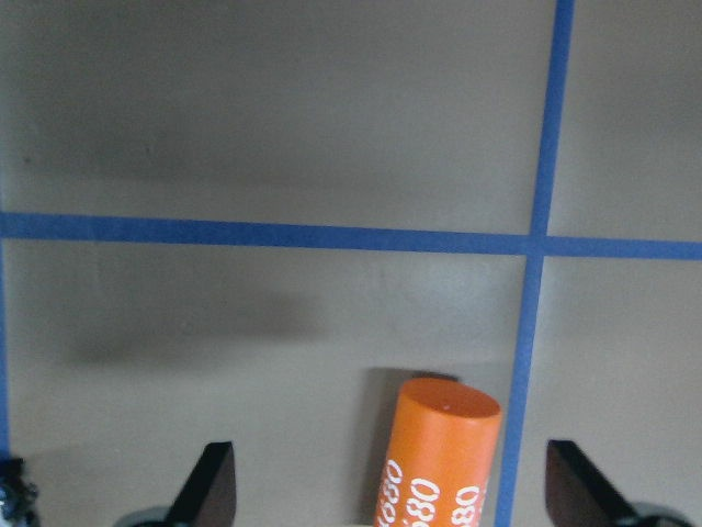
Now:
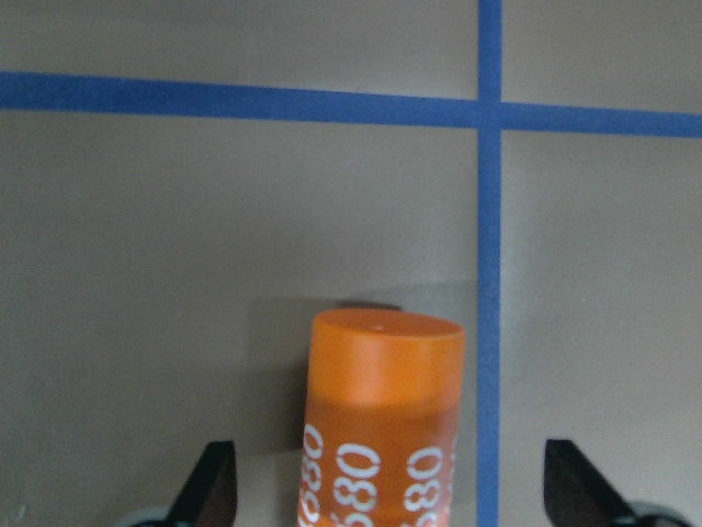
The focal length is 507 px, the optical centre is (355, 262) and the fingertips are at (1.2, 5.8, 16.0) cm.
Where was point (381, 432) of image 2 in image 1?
[441, 474]
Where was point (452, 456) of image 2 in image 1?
[484, 491]
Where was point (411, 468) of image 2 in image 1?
[458, 498]
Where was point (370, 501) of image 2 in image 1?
[430, 515]
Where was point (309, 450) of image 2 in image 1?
[391, 477]
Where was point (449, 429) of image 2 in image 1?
[484, 475]
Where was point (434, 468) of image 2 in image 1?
[473, 499]
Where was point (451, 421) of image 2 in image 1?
[486, 469]
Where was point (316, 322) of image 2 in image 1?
[400, 393]
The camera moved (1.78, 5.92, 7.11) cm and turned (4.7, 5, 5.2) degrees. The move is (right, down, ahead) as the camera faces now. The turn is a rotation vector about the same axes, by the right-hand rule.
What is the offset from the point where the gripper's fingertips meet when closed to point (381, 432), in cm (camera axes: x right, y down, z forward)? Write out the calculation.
Match in image 1: (441, 474)
Lens distortion: small
With the camera's turn undone = (441, 474) rotated by (-4.7, -5, -5.2) degrees = (420, 515)
Disparity in y = 515 - 432 = 83 px
Pixels from centre = 515 - 262 = 253 px
Depth = (focal length * move down - pixels from centre * move ahead) / disparity = (507 * 5.92 - 253 * 7.11) / 83 = (3001.44 - 1798.83) / 83 = 1202.61 / 83 = 14.5 cm
Right of the camera = (x - centre x) * depth / focal length = (381 - 355) * 14.5 / 507 = 0.7 cm
Down from the camera = (y - centre y) * depth / focal length = (432 - 262) * 14.5 / 507 = 4.9 cm
Offset = (right, down, depth) - fingertips = (0.7, 4.9, 14.5) - (1.2, 5.8, 16.0) = (-0.5, -0.9, -1.5) cm
Between the fingers? maybe
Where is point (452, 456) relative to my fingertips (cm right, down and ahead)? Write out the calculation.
Match in image 1: (484, 491)
Lens distortion: small
With the camera's turn undone = (484, 491) rotated by (-4.7, -5, -5.2) degrees = (464, 527)
Disparity in y = 527 - 456 = 71 px
Pixels from centre = 527 - 262 = 265 px
Depth = (focal length * move down - pixels from centre * move ahead) / disparity = (507 * 5.92 - 265 * 7.11) / 71 = (3001.44 - 1884.15) / 71 = 1117.29 / 71 = 15.7 cm
Right of the camera = (x - centre x) * depth / focal length = (452 - 355) * 15.7 / 507 = 3.0 cm
Down from the camera = (y - centre y) * depth / focal length = (456 - 262) * 15.7 / 507 = 6.0 cm
Offset = (right, down, depth) - fingertips = (3.0, 6.0, 15.7) - (1.2, 5.8, 16.0) = (1.8, 0.2, -0.3) cm
Between the fingers? yes
